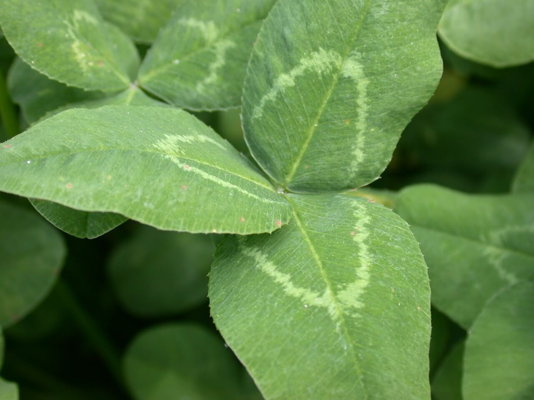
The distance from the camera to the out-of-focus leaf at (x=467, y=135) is 14 centimeters.
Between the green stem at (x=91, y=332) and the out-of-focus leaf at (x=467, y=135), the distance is 7 centimeters.
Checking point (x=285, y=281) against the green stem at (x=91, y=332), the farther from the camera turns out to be the green stem at (x=91, y=332).
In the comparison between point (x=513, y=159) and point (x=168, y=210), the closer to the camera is point (x=168, y=210).
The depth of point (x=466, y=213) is 10 centimeters.
